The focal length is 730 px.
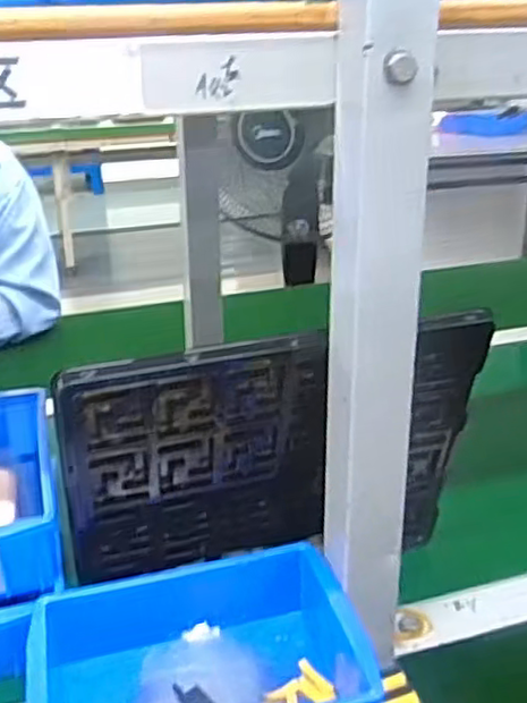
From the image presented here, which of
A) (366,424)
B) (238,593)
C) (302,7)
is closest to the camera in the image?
(302,7)

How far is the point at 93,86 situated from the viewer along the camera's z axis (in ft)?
1.192

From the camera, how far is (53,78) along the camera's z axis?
356 mm

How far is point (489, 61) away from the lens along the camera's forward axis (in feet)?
5.860

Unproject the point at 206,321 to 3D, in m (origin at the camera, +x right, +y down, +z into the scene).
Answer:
(-0.067, -0.037, 0.859)

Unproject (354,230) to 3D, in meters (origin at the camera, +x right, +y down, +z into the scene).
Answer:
(0.050, -0.067, 0.405)

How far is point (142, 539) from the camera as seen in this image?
537 millimetres

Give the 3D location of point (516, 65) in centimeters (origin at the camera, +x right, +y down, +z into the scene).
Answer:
(60.7, -69.0, 174.8)

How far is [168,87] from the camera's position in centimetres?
37.5

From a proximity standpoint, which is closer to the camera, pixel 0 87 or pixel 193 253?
pixel 0 87

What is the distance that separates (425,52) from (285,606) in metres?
0.389

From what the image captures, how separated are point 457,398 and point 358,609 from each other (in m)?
0.161

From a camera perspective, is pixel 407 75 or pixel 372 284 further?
pixel 372 284

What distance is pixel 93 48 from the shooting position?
35.5 centimetres

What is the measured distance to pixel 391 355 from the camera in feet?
1.435

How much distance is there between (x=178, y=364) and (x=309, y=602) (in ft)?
0.717

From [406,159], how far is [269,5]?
0.363 feet

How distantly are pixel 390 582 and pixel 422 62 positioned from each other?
0.328 meters

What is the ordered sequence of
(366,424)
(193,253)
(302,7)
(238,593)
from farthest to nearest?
(193,253) → (238,593) → (366,424) → (302,7)

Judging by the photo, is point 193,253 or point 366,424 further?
point 193,253

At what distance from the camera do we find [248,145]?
4.066 feet

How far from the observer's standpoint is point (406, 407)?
1.482 feet

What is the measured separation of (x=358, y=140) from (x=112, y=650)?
38.6 cm
